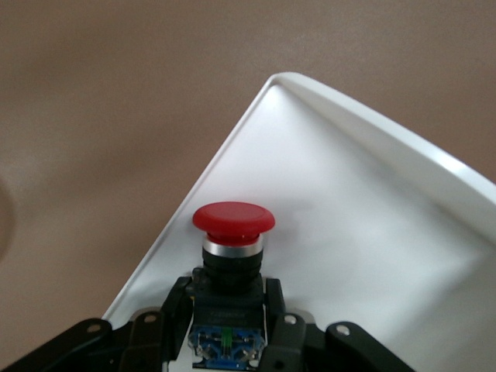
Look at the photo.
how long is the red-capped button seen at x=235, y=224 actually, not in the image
1.5 inches.
